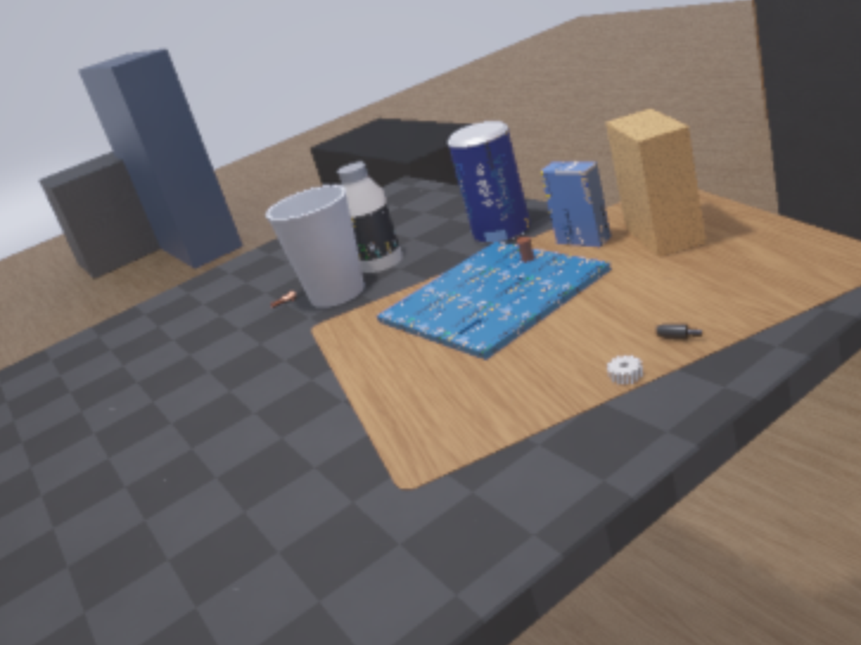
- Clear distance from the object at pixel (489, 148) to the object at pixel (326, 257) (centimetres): 12.1 centimeters
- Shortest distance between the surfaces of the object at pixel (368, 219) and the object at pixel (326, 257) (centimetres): 0.9 centimeters
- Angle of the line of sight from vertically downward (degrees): 63°
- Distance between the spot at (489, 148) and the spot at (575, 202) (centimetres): 10.8 centimeters
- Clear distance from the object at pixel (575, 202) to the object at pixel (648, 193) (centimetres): 1.9 centimeters
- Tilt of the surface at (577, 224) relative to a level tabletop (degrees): 90°
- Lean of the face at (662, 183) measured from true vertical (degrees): 0°
